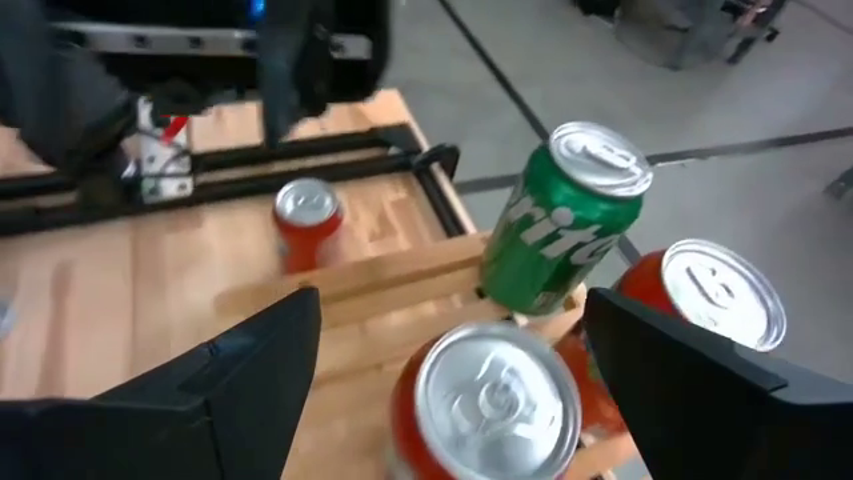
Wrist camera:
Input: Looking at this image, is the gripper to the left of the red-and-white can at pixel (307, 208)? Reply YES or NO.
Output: NO.
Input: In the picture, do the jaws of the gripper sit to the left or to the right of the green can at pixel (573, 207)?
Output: Left.
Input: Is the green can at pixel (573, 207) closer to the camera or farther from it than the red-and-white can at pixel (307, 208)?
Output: Closer.
